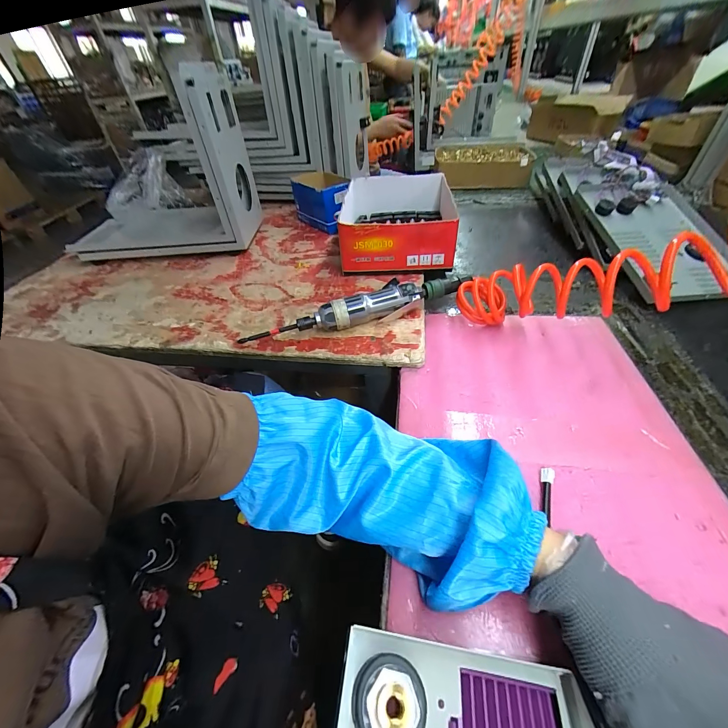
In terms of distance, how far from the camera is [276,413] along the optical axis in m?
0.259

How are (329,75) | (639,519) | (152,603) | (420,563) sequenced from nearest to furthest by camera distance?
(420,563), (639,519), (152,603), (329,75)

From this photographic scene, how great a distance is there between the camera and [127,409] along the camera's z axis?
178 mm

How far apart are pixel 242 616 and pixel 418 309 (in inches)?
18.76

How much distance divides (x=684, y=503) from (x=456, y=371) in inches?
9.13

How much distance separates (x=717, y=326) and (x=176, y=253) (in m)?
0.975

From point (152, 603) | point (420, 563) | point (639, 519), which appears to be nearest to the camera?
point (420, 563)

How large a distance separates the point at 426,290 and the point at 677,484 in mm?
342

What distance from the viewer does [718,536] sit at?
0.831 ft

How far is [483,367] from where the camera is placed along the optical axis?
0.400 m

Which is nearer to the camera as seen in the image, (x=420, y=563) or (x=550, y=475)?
(x=420, y=563)

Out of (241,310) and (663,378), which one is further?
(241,310)

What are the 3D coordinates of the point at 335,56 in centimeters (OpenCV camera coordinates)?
(-7.1, -77.0, 79.3)

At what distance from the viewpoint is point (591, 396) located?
1.186 feet

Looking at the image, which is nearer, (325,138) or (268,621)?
(268,621)

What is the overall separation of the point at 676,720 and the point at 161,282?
32.06 inches

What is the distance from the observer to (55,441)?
0.503 ft

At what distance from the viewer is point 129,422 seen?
0.178 meters

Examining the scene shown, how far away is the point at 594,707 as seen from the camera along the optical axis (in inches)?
6.86

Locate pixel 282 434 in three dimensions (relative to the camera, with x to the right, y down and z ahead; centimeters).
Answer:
(-6.3, 5.4, 24.5)

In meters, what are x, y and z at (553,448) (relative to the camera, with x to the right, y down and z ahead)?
(0.189, 0.084, 0.315)

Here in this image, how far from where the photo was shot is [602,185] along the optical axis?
0.593m

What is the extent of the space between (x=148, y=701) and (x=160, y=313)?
1.668 feet
